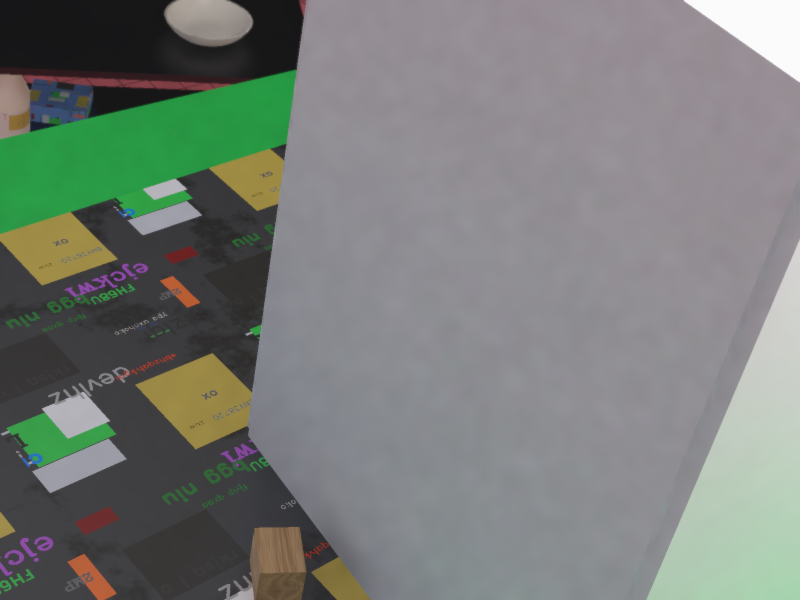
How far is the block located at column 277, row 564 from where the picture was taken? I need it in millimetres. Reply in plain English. Estimated at 752 mm.
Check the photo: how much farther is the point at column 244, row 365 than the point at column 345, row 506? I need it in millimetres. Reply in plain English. Approximately 131 mm.
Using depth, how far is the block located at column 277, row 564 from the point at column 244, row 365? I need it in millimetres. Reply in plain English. Just about 187 mm.
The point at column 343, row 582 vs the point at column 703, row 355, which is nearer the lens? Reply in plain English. The point at column 703, row 355, I think.
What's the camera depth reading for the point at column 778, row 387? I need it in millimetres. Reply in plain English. Roughly 528 mm from the viewpoint.
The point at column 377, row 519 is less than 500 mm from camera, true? no
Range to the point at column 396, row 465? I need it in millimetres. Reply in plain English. 718 mm or so.
